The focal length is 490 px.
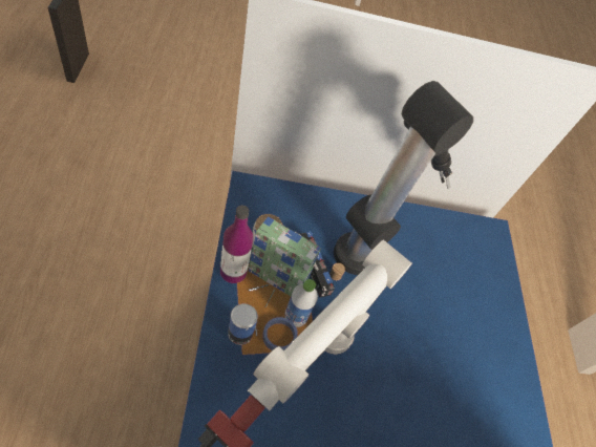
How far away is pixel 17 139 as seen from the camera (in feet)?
8.395

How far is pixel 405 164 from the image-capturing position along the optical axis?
3.769 feet

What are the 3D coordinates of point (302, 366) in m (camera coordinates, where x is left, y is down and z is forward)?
(-0.011, 0.304, 1.029)

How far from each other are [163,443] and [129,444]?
12.2cm

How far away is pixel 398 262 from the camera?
1126mm

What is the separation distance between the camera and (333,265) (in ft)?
4.736

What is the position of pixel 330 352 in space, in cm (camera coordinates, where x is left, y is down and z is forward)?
(-8.8, 35.0, 131.8)

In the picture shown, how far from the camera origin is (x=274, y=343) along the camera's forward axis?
1.315 meters

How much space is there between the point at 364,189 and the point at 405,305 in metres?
0.505

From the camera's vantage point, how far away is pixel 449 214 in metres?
1.697

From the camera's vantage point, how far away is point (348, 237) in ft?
4.982

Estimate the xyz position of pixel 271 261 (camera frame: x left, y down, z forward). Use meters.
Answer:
(0.071, 0.104, 1.326)

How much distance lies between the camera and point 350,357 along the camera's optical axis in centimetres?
133.2

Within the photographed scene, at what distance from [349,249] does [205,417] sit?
0.612m

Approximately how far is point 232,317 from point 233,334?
2.59 inches

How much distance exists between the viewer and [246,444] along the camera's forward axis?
0.961m

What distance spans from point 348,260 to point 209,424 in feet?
2.145
